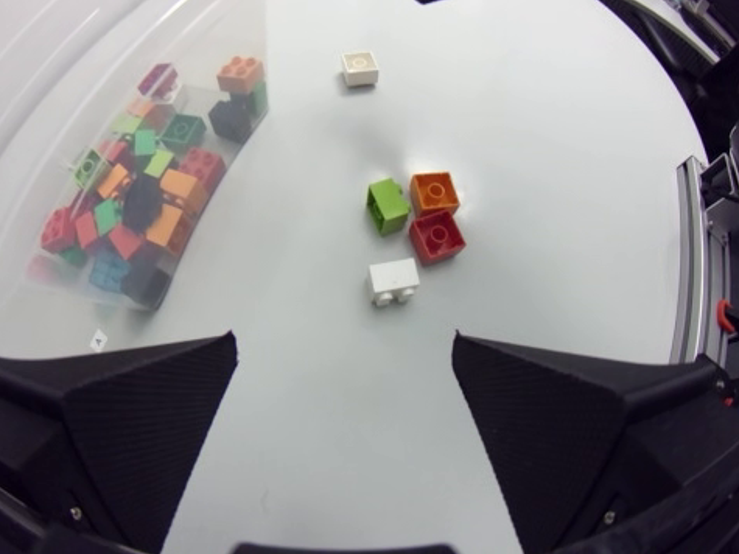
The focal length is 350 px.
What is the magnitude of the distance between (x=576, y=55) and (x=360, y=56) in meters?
0.343

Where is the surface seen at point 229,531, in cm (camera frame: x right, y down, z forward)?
(-10.1, 19.8, 20.3)

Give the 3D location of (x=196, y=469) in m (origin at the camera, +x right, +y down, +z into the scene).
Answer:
(-0.126, 0.148, 0.215)

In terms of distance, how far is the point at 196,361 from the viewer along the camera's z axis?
3.08 inches

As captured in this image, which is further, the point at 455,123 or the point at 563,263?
the point at 455,123

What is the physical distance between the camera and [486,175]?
0.301 m

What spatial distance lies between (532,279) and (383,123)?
19.4 centimetres

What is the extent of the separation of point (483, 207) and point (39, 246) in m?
0.310

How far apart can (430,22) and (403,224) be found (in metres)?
0.306

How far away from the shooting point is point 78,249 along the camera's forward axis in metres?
0.132

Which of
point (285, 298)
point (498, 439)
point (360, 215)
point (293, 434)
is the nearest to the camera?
point (498, 439)

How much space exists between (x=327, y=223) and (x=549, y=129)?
0.868ft

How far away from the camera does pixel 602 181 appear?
0.314 metres

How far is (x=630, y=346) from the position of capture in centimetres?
26.7

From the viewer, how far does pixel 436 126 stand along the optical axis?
0.312 metres

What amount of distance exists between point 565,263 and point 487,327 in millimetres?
100

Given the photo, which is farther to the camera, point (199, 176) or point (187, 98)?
point (199, 176)

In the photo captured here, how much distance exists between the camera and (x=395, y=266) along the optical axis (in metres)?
0.238

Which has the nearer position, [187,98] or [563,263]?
[187,98]

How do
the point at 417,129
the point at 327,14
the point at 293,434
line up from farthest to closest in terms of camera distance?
the point at 327,14 > the point at 417,129 > the point at 293,434

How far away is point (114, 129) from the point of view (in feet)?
0.408

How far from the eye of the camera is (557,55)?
37.3 centimetres

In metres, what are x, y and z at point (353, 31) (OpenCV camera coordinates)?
(-0.014, -0.291, 0.347)
